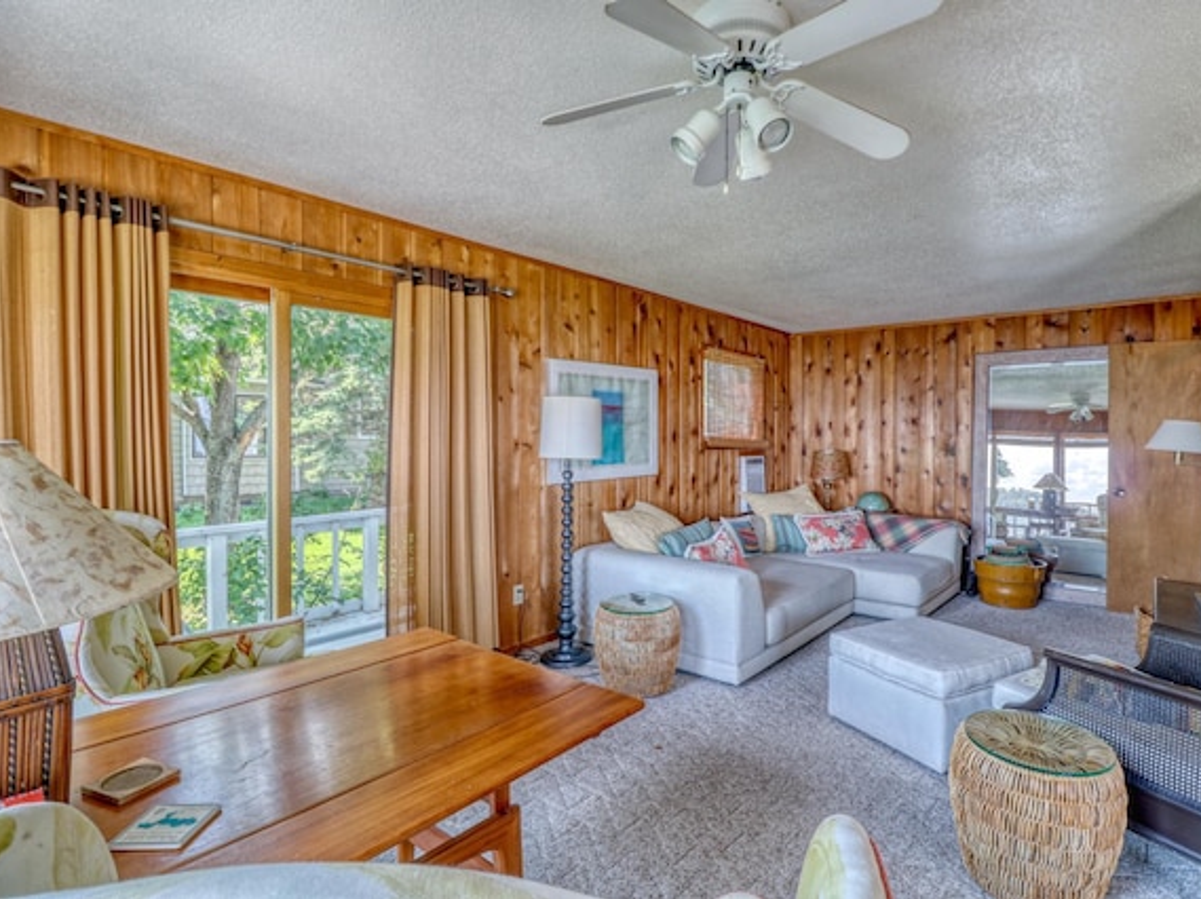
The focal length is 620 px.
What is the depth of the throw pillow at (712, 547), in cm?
385.5
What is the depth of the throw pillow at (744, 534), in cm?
469.1
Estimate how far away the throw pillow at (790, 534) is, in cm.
499.2
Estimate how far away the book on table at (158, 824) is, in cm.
101.5
